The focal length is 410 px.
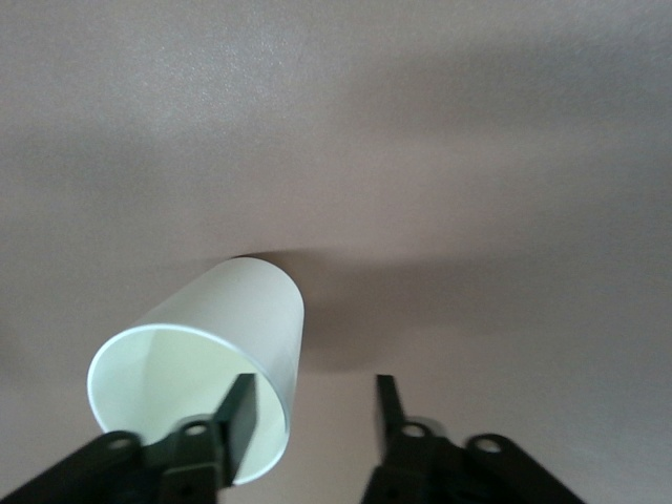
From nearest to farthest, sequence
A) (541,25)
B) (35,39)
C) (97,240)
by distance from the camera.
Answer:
(541,25), (35,39), (97,240)

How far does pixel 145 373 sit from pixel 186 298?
0.140 ft

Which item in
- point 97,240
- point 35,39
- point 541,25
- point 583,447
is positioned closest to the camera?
point 541,25

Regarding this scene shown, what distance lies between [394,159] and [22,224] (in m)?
0.20

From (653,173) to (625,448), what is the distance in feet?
0.54

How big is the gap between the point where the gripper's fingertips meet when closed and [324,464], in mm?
129

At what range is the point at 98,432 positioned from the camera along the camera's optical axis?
0.28m

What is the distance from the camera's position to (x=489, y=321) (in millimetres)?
214

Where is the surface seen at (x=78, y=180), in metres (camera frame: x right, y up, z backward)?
(-0.133, 0.039, -0.206)

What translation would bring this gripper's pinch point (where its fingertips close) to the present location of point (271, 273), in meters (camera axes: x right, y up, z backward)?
(-0.024, 0.054, -0.039)

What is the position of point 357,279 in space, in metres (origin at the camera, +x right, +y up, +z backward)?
(0.009, -0.012, -0.212)

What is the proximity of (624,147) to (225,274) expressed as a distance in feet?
0.61

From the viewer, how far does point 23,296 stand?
24.0 centimetres

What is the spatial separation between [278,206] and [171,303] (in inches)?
2.79

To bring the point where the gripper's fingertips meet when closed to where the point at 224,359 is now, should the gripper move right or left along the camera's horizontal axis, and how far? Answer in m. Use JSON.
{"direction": "left", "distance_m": 0.050}

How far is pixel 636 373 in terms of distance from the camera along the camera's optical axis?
0.712ft

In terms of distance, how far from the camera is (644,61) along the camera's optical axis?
0.527ft

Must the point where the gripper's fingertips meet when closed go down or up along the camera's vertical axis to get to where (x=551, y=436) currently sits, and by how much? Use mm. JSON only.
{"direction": "down", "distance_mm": 45}

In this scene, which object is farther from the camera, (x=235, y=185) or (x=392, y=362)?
(x=392, y=362)

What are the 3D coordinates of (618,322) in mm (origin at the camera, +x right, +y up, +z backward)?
(143, -34, -206)

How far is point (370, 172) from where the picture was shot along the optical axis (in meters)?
0.19

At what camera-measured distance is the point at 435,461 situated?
10.6 cm

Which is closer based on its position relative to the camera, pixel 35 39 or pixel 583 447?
pixel 35 39

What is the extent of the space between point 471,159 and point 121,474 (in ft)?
0.56

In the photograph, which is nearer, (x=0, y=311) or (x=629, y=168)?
(x=629, y=168)

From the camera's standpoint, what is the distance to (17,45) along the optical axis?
7.20 inches

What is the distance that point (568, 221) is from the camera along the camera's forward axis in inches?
7.42
